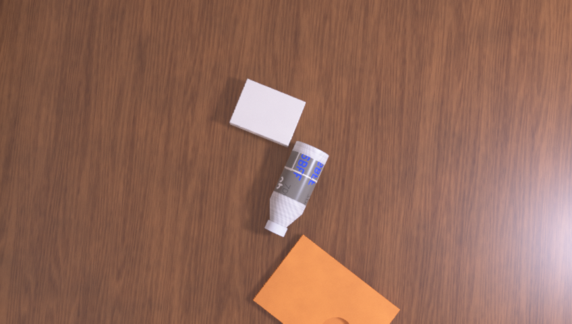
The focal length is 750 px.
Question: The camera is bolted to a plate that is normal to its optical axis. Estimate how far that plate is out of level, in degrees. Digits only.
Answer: 4

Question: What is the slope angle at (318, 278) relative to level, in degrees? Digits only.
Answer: 0

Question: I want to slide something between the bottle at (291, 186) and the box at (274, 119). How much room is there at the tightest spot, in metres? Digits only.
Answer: 0.008

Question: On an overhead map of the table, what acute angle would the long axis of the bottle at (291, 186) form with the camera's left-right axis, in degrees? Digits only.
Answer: 65

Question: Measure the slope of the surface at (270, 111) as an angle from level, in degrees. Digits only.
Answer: 0

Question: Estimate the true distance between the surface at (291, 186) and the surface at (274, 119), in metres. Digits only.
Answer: 0.102

